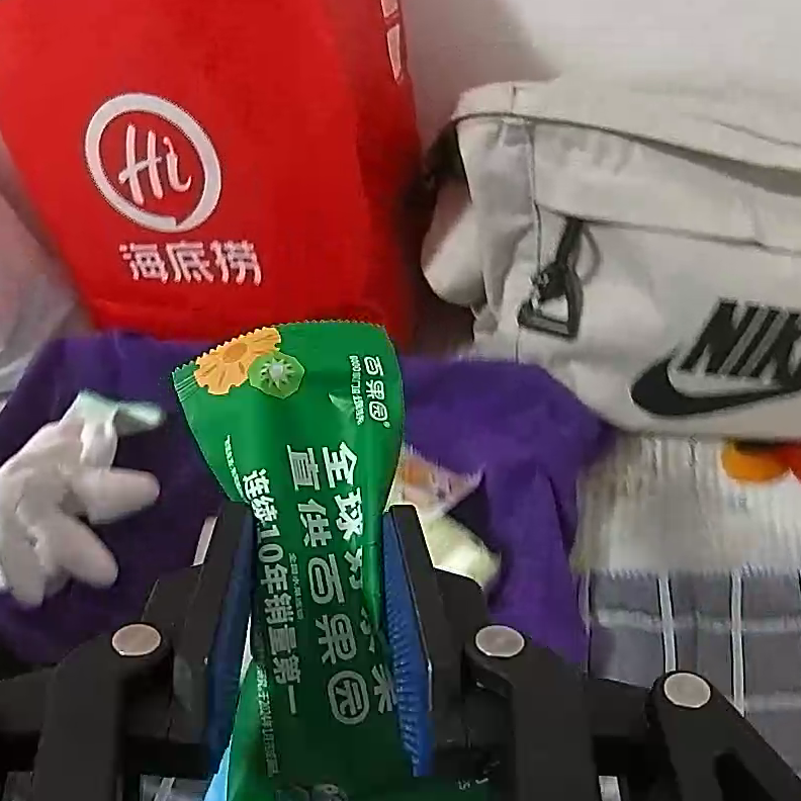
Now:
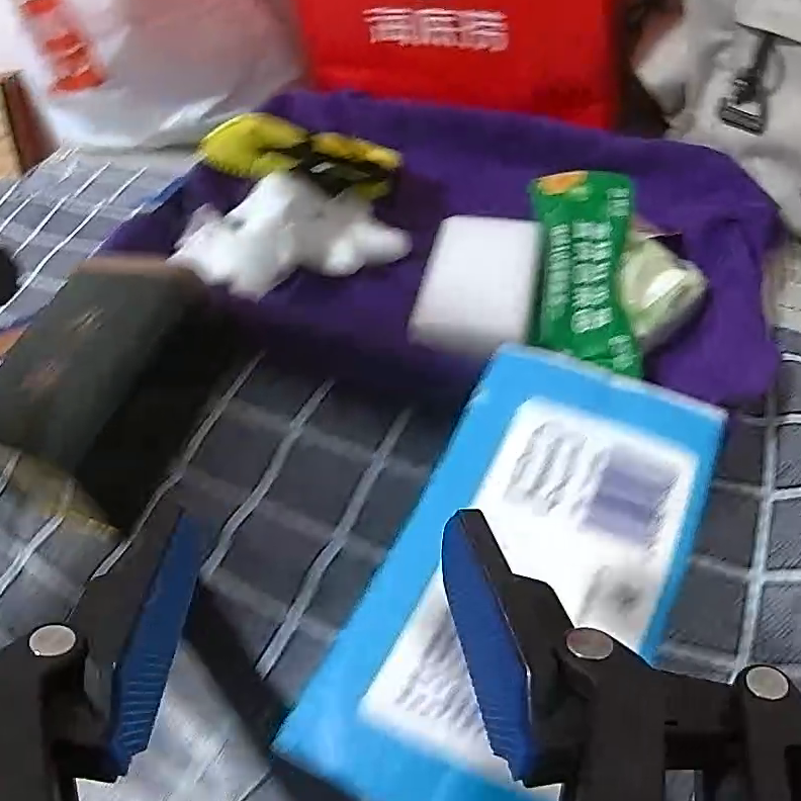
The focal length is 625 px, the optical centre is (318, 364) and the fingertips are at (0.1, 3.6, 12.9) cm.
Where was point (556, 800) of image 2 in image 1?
out of view
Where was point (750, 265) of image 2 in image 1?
[555, 520]
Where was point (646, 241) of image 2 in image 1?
[434, 514]
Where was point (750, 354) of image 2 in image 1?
[556, 633]
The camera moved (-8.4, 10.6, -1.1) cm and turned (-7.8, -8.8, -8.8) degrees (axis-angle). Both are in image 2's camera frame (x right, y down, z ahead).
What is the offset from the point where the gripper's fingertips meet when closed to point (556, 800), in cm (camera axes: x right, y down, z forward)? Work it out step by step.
In image 1: out of view, so can't triangulate
Depth ≈ 12.2 cm
Right of the camera ≈ 6.1 cm
Down from the camera ≈ 11.1 cm
Offset = (right, down, depth) − fingertips = (6.1, 11.1, 12.2) − (0.1, 3.6, 12.9) = (6.0, 7.5, -0.7) cm
Between the fingers? no
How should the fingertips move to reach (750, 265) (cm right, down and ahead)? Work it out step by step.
In image 1: (555, 520)
Lens distortion: too large to triangulate
Depth ≈ 25.6 cm
Right of the camera ≈ 21.7 cm
Down from the camera ≈ -5.0 cm
Offset = (right, down, depth) − fingertips = (21.7, -5.0, 25.6) − (0.1, 3.6, 12.9) = (21.6, -8.6, 12.7) cm
Between the fingers? no
